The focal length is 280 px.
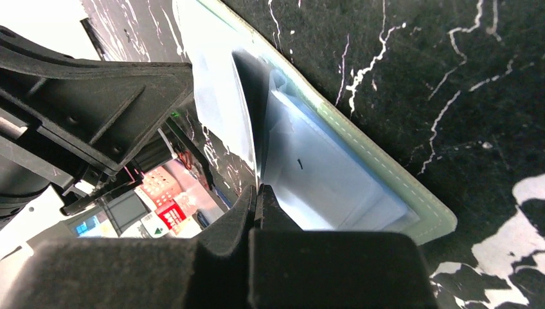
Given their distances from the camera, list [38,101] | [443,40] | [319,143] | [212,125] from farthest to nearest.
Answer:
[212,125] > [38,101] > [319,143] > [443,40]

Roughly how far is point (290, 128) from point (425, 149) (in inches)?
2.19

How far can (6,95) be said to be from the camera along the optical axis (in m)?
0.145

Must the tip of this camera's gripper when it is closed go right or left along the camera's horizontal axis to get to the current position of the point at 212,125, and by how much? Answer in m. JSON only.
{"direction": "left", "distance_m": 0.036}

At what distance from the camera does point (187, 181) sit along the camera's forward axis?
0.593m

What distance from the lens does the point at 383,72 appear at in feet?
0.261

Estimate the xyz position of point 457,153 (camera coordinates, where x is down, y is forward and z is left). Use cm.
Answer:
(-0.1, 7.5, -5.0)

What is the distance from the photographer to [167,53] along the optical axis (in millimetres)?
227

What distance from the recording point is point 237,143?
0.186 metres

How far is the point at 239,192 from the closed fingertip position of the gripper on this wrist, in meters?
0.136

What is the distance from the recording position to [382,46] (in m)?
0.076

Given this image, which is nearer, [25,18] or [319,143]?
[319,143]

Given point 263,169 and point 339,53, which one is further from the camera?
point 263,169

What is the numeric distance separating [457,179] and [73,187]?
0.192 meters

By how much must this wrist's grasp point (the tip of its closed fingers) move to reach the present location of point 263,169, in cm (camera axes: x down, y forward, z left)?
(-1.0, 1.6, -0.2)

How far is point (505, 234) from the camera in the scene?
0.249 feet

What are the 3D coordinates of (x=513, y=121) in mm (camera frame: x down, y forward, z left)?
(-8, 60, -53)

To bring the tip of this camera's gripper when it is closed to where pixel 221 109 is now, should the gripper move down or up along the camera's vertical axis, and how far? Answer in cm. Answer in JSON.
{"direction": "up", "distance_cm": 4.9}

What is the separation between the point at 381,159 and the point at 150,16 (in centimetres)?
20.6

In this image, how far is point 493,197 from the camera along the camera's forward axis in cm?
7.3

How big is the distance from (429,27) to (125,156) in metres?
0.180

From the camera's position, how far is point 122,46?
0.358 metres

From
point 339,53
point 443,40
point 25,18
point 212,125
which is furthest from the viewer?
point 25,18

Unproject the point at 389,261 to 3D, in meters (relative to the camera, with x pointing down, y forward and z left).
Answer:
(0.012, 0.031, -0.013)

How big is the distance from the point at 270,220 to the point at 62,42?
23.42 inches

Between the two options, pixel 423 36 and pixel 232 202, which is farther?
pixel 232 202

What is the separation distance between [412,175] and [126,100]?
0.548 ft
